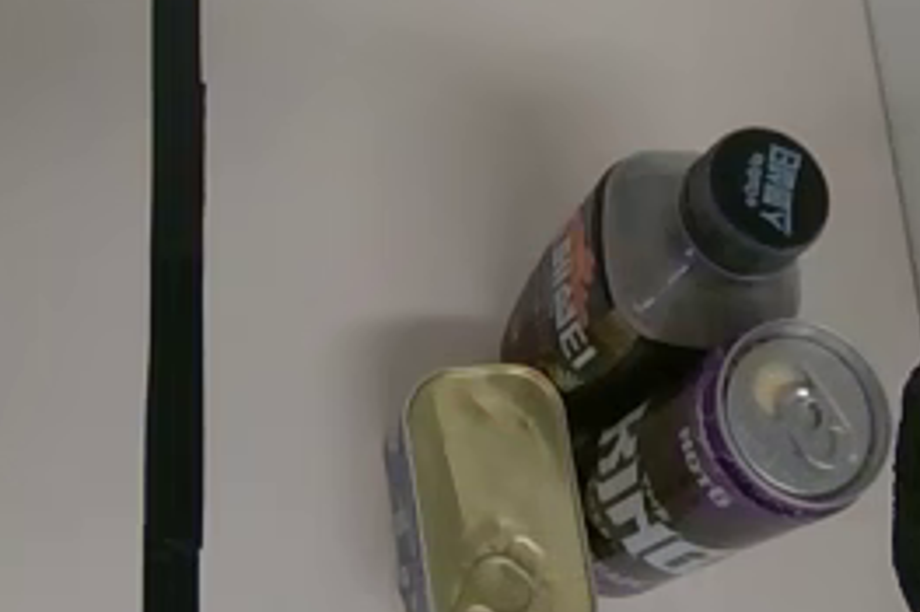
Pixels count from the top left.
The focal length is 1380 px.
Question: If the camera swivels sideways, in which direction, left or right, is the bottle at (680, 253) lost before it is ever centred?
Answer: Left.

Question: Which half of the photo should I crop off to remove the bottle at (680, 253), right or left?
Answer: Right.

